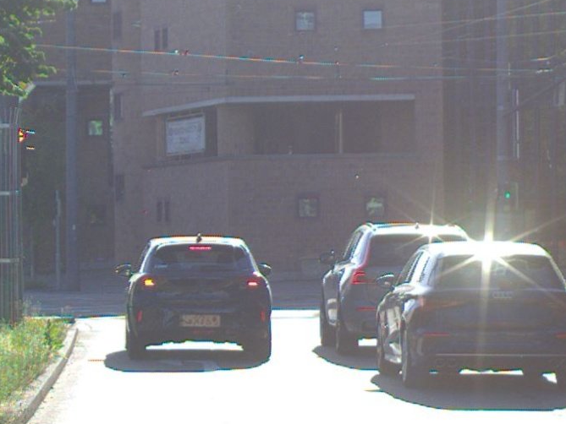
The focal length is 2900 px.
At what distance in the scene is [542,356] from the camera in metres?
27.4

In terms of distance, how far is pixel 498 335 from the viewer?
27523 mm

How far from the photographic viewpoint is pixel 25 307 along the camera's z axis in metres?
39.1

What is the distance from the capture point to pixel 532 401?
2595cm

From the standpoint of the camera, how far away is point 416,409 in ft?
81.0

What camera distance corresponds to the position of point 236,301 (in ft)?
111

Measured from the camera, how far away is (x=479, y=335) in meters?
27.3

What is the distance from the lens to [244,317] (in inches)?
1338
